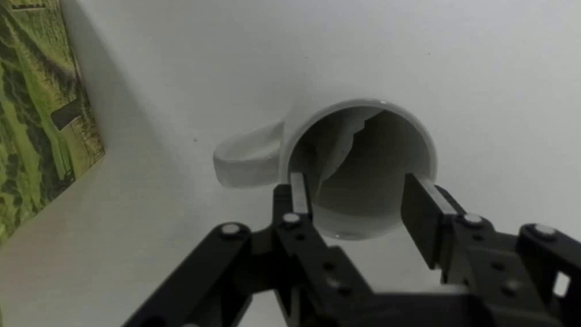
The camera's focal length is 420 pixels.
- Does pixel (101,153) lie beyond 70 centimeters of the camera?
- no
- Does the handle near (246,172) lie beyond 10 centimeters of the camera?
- yes
- Does pixel (535,81) lie beyond 10 centimeters of the camera?
- yes
- Does pixel (68,215) lie beyond 80 centimeters of the camera?
- no
- Does pixel (70,315) lie beyond 62 centimeters of the camera?
- no
- Does pixel (3,224) lie beyond 10 centimeters of the camera?
- yes
- How far is pixel (506,6) from where the picture was taken, in centimeters?
- 25.7 centimeters
- How far is pixel (70,315) away from the handle near (246,172), in centimeters?
- 24.8 centimeters
